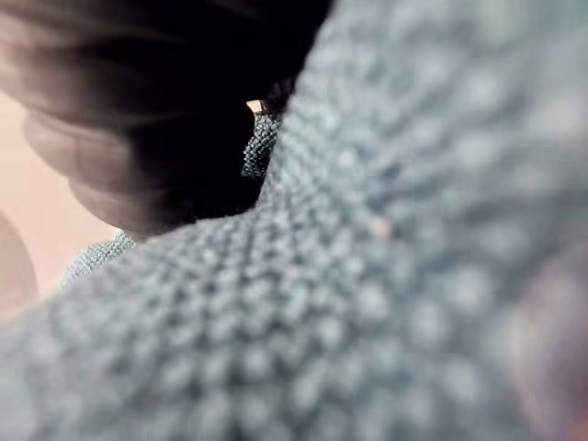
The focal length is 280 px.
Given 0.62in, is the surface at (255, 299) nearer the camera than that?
no

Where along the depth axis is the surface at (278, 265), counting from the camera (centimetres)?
Its depth is about 3.0cm.

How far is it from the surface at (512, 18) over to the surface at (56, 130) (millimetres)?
Roughly 62mm.

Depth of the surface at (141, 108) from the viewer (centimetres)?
It's 3.9cm away.

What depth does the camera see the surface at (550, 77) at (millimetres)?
I'd estimate 19mm.

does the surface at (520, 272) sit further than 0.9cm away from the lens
yes

